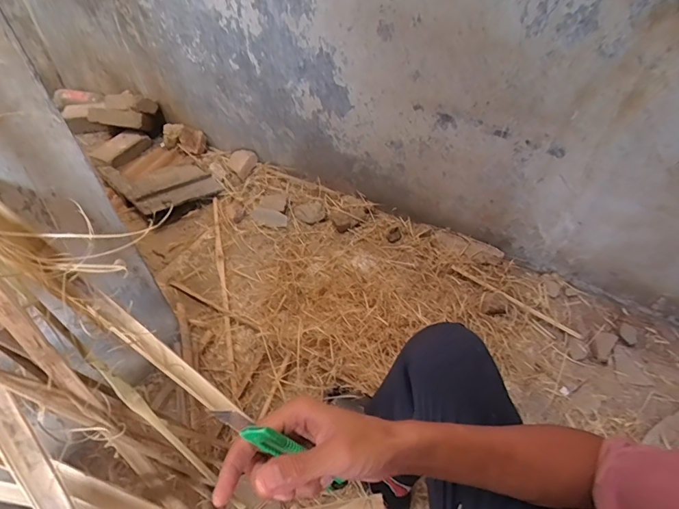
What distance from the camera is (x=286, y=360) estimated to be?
101.0cm

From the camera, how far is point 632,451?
393 mm

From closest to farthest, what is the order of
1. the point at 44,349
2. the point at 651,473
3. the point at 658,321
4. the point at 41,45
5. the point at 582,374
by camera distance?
the point at 651,473
the point at 44,349
the point at 582,374
the point at 658,321
the point at 41,45

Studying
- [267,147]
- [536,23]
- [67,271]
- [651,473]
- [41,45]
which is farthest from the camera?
[41,45]

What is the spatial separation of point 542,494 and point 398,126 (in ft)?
3.089

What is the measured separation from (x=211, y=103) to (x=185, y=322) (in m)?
0.819

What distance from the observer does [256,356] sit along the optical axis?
1.051 metres

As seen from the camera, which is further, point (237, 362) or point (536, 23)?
point (237, 362)

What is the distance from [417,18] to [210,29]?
668 millimetres

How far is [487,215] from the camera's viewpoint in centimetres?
118.7

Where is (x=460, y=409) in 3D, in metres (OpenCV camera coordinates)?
(0.135, 0.174, 0.461)

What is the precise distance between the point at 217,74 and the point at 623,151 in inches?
46.35

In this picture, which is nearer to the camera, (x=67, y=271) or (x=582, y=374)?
(x=67, y=271)

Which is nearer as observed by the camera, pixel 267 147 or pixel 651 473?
pixel 651 473

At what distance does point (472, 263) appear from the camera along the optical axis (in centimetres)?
119.8

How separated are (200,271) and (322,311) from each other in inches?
15.85

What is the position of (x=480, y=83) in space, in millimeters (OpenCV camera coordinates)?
(330, -400, 959)

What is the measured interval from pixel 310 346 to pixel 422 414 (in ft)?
1.742

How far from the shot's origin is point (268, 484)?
280mm

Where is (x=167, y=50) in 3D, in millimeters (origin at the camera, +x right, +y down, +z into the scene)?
(-582, -691, 1391)

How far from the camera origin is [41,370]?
20.60 inches

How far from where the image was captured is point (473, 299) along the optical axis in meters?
1.144

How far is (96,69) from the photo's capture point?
1.672 meters
